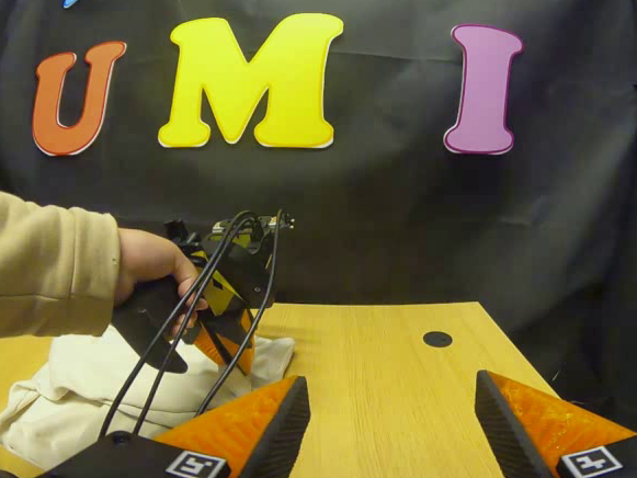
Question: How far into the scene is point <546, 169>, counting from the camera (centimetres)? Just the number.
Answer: 63.0

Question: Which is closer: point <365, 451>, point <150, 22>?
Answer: point <365, 451>

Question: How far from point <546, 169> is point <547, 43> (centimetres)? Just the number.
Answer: 33.7

